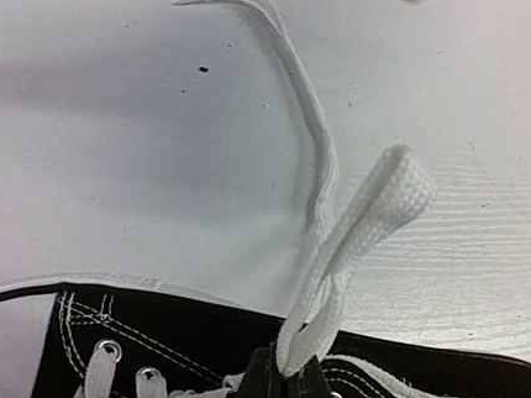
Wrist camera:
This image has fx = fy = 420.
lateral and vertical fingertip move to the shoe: left: 49 millimeters, down: 32 millimeters
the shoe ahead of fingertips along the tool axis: 15 millimeters
